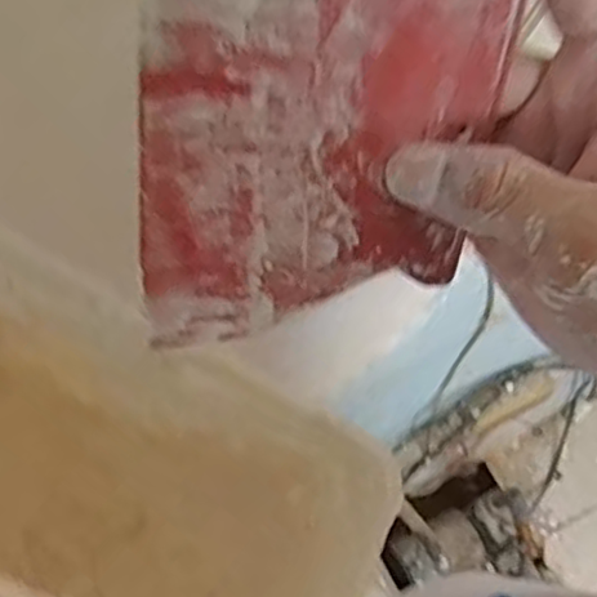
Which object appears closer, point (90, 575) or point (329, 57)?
point (329, 57)

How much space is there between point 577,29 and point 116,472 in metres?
0.28

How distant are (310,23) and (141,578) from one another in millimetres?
274

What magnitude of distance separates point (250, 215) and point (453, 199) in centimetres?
5.6

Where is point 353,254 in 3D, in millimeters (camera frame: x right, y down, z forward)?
(17, -13, 261)

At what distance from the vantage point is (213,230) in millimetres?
237

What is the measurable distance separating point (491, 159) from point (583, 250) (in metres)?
0.04

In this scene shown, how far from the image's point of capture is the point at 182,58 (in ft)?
0.68

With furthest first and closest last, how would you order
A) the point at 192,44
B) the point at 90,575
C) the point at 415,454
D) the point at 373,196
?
the point at 415,454
the point at 90,575
the point at 373,196
the point at 192,44

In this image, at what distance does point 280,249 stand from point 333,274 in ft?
0.07

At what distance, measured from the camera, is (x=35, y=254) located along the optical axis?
11.78 inches

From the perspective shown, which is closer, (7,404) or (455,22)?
(455,22)

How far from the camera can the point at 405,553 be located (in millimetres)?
1532

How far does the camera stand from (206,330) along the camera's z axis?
25.6cm

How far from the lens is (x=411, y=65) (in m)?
0.23

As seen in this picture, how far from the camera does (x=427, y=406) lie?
3.964ft

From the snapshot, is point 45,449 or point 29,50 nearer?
point 29,50

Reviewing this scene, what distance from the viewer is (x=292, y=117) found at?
0.743 feet

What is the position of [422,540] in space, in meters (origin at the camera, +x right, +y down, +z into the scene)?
(0.233, 0.455, 1.551)

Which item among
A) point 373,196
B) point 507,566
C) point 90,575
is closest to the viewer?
point 373,196

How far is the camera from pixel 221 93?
0.709ft

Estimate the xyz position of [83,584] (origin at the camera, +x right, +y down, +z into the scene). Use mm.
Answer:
(-101, 134, 385)

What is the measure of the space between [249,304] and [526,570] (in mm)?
1382
